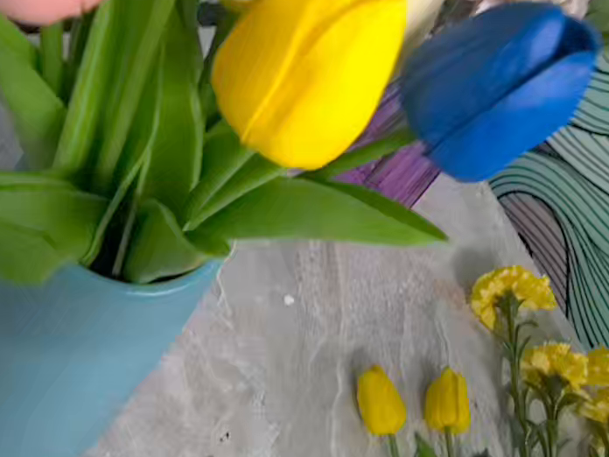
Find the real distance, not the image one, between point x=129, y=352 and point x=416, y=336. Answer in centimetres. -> The distance separating point x=129, y=352 and point x=416, y=336 is roughly 34.4 cm.
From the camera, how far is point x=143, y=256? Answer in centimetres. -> The estimated depth of point x=143, y=256 from the camera is 17.4 cm.
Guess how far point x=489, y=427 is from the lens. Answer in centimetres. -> Point x=489, y=427 sits 52.0 cm from the camera.
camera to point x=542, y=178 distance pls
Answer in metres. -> The distance from the camera to point x=542, y=178 is 0.688 m.
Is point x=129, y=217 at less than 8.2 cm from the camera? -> nope
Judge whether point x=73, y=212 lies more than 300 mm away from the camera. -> nope
